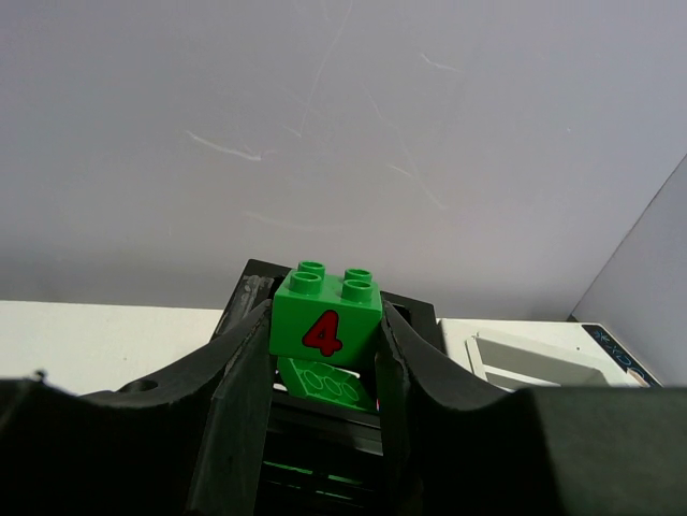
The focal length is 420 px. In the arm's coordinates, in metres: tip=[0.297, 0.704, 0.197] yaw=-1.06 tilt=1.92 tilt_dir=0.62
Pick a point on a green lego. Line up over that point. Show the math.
Green lego: pixel (325, 314)
Spot straight below the gripper: (326, 311)
Gap right in the image ≈ -0.003 m
Gap up in the image ≈ -0.024 m
Image right, in the arm's axes = (cos(yaw), sin(yaw)) = (cos(-1.06), sin(-1.06)) = (0.489, -0.872)
Image up, in the arm's axes = (-sin(yaw), cos(yaw)) = (0.872, 0.489)
Move = gap right × image right + gap up × image up = -0.003 × (0.489, -0.872) + (-0.024) × (0.872, 0.489) = (-0.022, -0.009) m
Target = tip + move = (0.297, 0.704) + (-0.022, -0.009) = (0.275, 0.695) m
Length of the move = √((-0.022)² + (-0.009)²) = 0.024 m
Lined up to begin with (within 0.02 m)? 0.024 ≥ 0.02, so no
